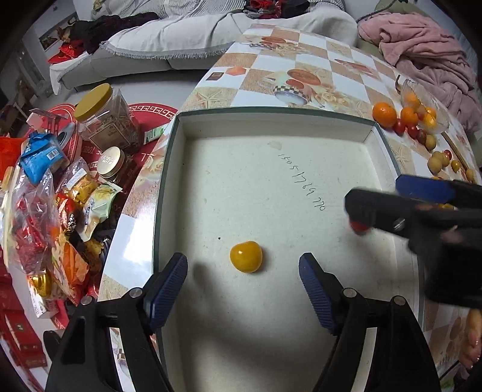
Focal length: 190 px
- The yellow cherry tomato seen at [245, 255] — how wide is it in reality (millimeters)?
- 21mm.
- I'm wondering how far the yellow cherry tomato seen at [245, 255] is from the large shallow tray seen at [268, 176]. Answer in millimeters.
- 74mm.
